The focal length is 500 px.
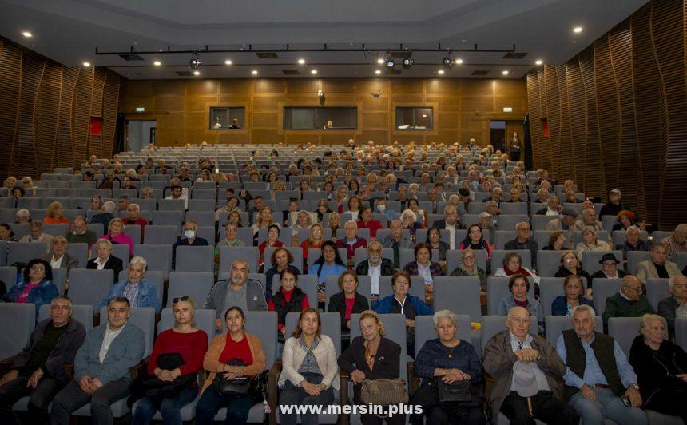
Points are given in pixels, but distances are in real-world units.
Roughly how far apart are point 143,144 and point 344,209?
13370 millimetres

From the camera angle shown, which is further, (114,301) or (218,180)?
(218,180)

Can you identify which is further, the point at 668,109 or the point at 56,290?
the point at 668,109

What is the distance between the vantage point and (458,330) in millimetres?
3221

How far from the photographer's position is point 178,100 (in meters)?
15.6

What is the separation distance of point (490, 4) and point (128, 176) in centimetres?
731

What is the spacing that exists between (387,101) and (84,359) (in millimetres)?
13443

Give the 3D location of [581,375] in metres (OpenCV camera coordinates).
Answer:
(1.45, 0.99, 3.04)

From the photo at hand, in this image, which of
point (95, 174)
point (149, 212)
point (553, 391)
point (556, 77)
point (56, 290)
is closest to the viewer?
point (553, 391)

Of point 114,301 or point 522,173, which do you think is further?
point 522,173

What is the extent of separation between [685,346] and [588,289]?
0.90m

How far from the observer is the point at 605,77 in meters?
9.38

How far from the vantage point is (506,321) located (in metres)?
3.14

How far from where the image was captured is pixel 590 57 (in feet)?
33.6

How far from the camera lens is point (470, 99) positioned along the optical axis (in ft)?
50.2

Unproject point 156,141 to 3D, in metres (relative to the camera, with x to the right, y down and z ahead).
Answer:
(-5.95, -2.27, 15.92)

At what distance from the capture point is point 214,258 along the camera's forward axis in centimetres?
504

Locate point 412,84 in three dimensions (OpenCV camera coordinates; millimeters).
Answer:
(2127, -3947, 15422)

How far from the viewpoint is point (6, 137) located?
10.1 metres

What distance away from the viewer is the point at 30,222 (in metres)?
5.58

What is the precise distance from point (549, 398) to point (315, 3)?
9835 millimetres

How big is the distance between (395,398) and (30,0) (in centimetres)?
934

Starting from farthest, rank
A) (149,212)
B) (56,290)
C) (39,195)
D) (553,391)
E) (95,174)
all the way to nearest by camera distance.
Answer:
(95,174) > (39,195) > (149,212) > (56,290) > (553,391)
